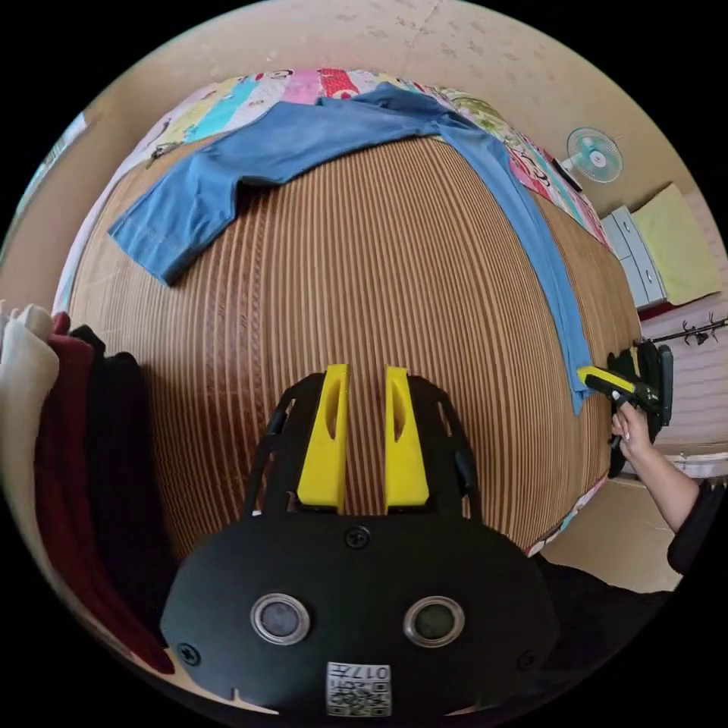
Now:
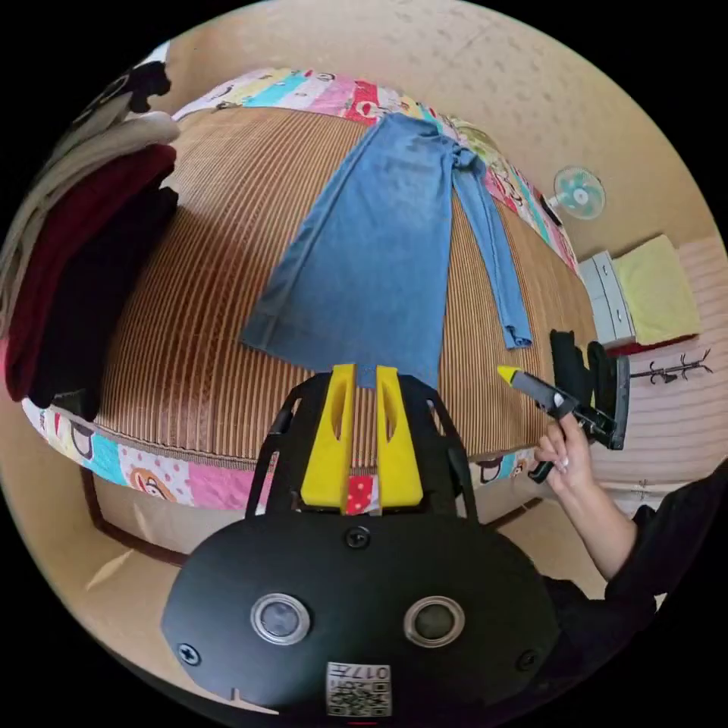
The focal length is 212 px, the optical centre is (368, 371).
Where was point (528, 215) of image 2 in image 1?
[558, 195]
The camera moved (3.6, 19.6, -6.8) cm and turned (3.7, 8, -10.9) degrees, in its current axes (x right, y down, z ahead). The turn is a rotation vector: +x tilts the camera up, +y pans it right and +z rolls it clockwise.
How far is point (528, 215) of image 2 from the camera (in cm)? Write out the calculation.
Same point in image 1: (558, 195)
Lens distortion: too large to triangulate
Estimated depth ≈ 60.4 cm
